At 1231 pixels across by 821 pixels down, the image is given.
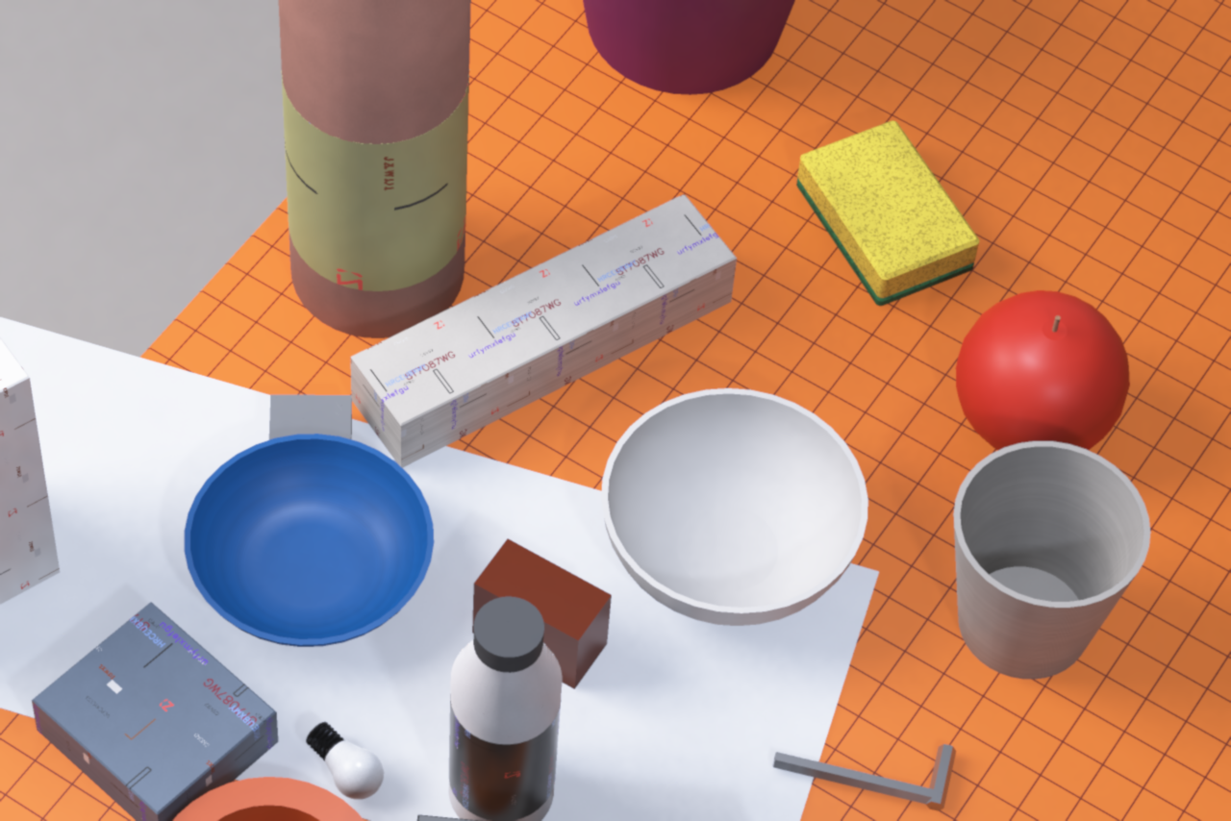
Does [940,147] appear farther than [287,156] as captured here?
Yes

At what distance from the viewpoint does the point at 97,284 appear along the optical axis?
2.60m

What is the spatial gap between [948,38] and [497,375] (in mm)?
351

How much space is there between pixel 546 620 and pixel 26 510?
0.24 m

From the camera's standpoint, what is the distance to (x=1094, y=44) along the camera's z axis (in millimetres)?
1882

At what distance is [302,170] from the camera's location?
1.66 metres

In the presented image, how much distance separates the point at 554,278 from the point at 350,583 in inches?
7.35

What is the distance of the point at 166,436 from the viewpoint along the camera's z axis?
5.608ft

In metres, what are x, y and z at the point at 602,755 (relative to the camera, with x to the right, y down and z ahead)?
(-0.006, 0.160, 1.622)

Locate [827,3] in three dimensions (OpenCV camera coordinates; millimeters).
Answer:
(114, -219, 1889)

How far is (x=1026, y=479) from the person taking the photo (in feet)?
5.38

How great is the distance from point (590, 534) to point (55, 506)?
0.26 metres

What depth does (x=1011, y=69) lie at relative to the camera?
6.131ft

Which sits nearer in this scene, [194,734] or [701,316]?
[194,734]

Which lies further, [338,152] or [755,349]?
[755,349]

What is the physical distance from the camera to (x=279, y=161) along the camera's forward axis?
2678 mm

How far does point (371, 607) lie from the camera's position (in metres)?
1.65
